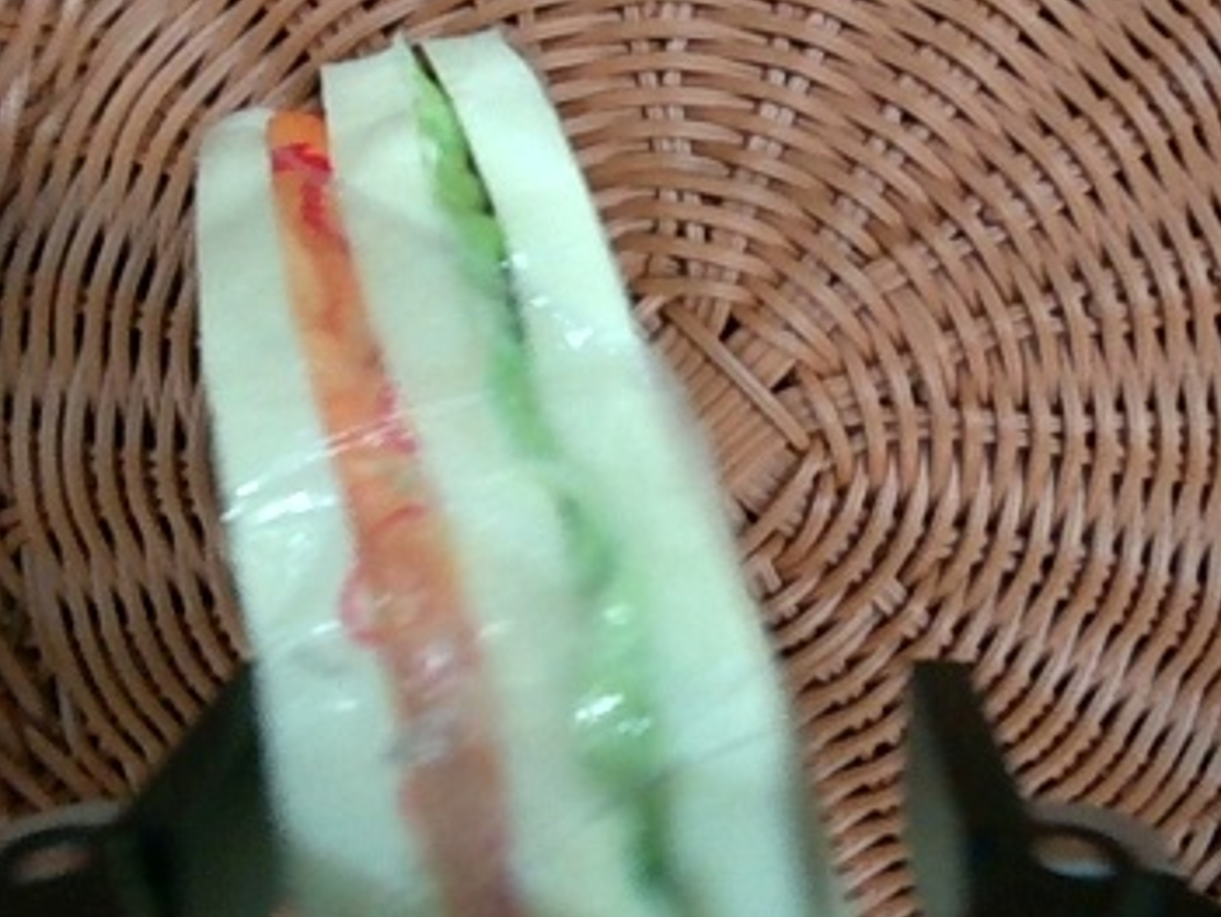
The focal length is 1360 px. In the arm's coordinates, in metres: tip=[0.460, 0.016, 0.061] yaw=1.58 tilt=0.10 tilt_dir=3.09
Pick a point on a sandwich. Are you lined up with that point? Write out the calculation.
Sandwich: at (500, 580)
Spot straight below the gripper: (613, 712)
Offset right in the image ≈ -0.009 m
Offset up in the image ≈ 0.024 m
Image right, in the arm's axes = (cos(yaw), sin(yaw)) = (cos(1.58), sin(1.58)) = (-0.009, 1.000)
Image up, in the arm's axes = (-sin(yaw), cos(yaw)) = (-1.000, -0.009)
Move = offset right * image right + offset up * image up = -0.009 * (-0.009, 1.000) + 0.024 * (-1.000, -0.009) = (-0.024, -0.009) m
Goal = tip + move = (0.460, 0.016) + (-0.024, -0.009) = (0.436, 0.007) m
Distance to move = sqrt((-0.024)^2 + (-0.009)^2) = 0.026 m
Lined up (within 0.02 m)? 0.026 >= 0.02, so no
